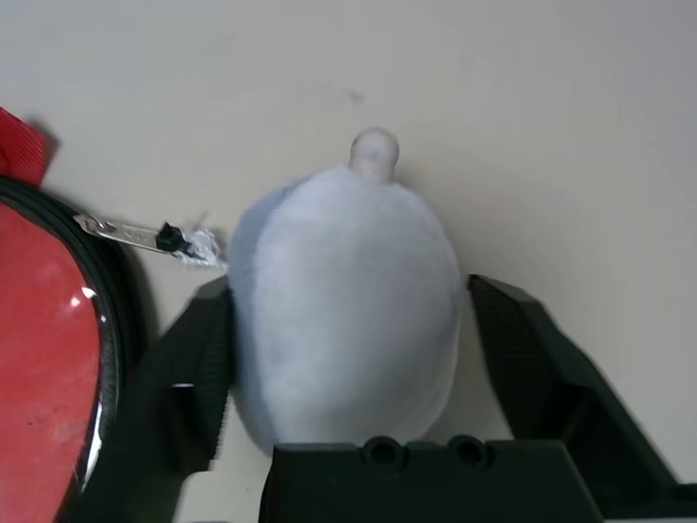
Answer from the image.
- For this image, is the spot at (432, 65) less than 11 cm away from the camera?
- No.
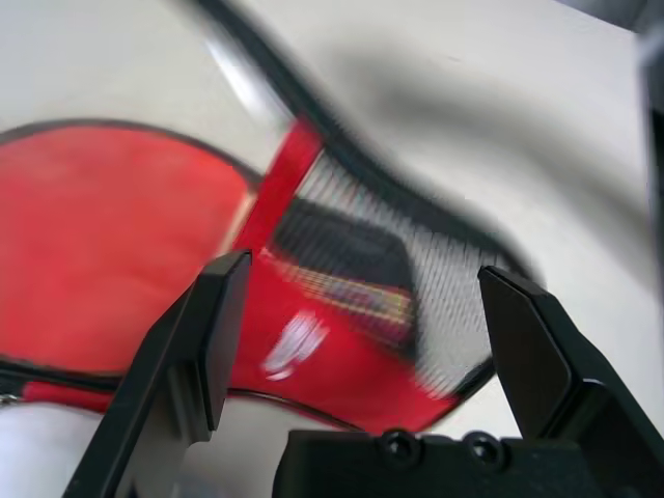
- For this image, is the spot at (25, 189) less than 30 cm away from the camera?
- Yes.
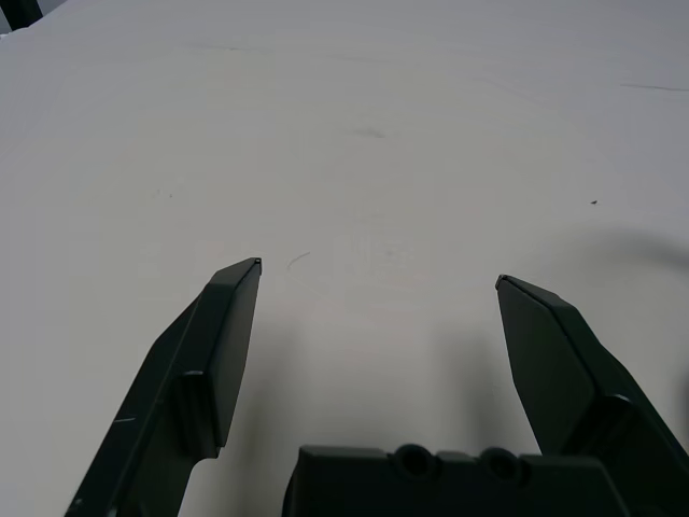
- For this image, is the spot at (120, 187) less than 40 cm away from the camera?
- Yes.
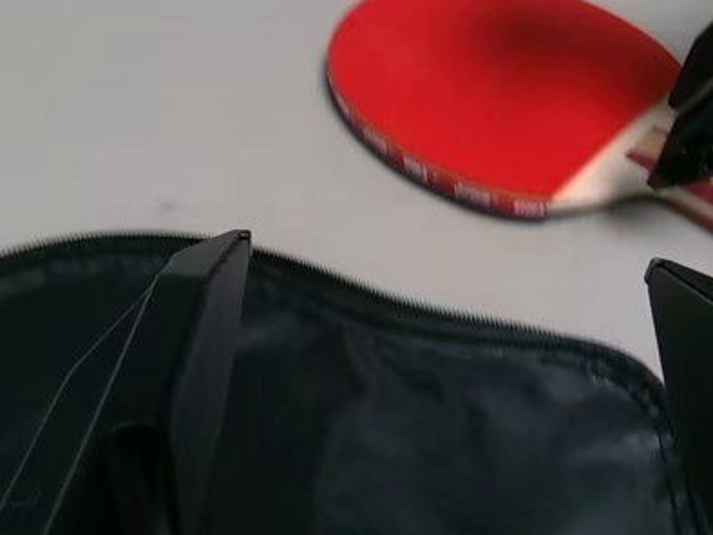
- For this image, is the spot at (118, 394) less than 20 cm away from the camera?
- Yes.
